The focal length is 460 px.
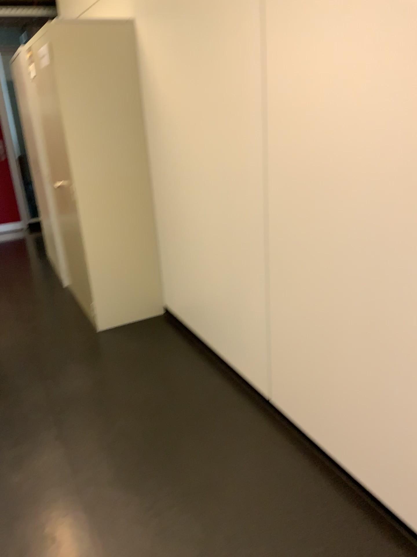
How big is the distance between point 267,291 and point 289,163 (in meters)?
0.60

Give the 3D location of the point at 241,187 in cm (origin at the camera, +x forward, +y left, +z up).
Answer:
(208, -15, 38)

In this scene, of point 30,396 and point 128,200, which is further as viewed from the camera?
point 128,200

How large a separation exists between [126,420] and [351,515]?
1.10 meters

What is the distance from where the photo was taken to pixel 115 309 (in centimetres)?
322

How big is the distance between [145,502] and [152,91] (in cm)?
219

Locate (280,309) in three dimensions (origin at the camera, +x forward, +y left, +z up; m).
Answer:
(2.00, -0.31, -0.16)

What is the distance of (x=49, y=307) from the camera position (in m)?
3.62

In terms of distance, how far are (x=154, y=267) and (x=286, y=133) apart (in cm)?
179

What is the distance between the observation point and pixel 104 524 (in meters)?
1.69

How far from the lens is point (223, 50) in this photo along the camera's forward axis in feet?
6.44

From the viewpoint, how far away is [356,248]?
1.50 m

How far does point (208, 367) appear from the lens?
2.68 m

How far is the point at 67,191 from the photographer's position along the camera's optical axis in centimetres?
325

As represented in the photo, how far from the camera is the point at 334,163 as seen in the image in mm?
1506

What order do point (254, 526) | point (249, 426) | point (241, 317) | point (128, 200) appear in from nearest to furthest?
point (254, 526) → point (249, 426) → point (241, 317) → point (128, 200)

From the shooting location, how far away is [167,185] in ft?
9.34

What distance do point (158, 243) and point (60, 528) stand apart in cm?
189

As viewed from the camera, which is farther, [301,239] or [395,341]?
[301,239]

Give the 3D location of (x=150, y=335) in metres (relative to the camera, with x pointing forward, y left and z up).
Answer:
(3.10, 0.39, -0.42)

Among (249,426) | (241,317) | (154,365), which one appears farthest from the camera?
(154,365)

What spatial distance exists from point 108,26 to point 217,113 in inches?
43.0

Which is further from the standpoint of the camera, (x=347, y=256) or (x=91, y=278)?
(x=91, y=278)
